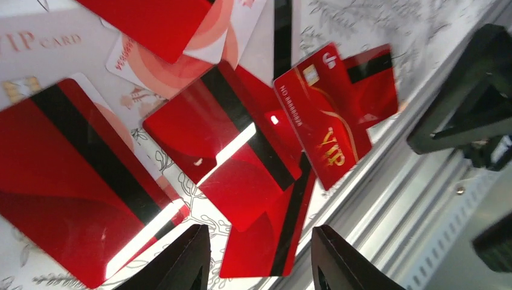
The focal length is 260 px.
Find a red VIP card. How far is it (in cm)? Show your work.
Location: (84, 200)
Edge pixels: (5, 110), (134, 256)
Span in the image = sqrt((134 - 5)^2 + (256 - 110)^2) = 195 px
True span ≈ 8.3 cm
Distance from the camera = focal length * true span / span in the image = 260 * 8.3 / 195 = 11.1 cm
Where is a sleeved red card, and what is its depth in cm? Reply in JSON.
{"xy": [313, 87], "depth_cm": 16.3}
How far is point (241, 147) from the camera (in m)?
0.147
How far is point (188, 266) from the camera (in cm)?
7.0
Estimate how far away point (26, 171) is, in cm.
10.6
